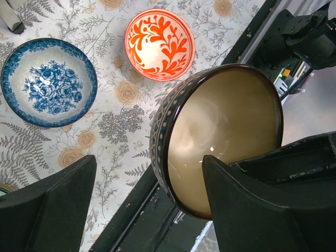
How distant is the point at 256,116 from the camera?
188 millimetres

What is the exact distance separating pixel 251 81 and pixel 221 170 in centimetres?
8.4

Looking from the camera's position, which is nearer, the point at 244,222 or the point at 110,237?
the point at 244,222

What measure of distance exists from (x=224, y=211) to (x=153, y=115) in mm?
311

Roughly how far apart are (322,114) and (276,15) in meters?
0.242

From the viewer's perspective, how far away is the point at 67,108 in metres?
0.332

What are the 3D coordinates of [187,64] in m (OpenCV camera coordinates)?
(0.031, -0.100, 0.371)

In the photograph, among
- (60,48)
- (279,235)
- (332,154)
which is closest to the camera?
(279,235)

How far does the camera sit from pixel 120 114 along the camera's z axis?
38.8 centimetres

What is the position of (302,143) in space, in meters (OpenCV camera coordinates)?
(0.094, 0.013, 0.163)

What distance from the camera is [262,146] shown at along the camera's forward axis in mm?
193

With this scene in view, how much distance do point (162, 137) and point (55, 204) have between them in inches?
2.68

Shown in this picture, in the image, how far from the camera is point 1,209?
0.169 ft

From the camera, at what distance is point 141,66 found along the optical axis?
38.2 centimetres

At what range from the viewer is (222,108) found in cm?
19.4

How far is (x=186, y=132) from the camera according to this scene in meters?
0.198

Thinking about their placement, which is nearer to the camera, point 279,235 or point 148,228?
point 279,235
